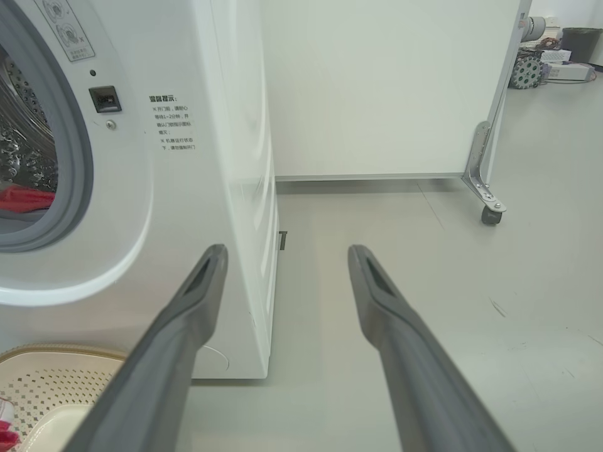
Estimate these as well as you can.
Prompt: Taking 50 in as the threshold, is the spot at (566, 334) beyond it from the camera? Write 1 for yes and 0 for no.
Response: 0

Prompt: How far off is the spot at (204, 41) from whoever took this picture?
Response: Approximately 0.233 m.

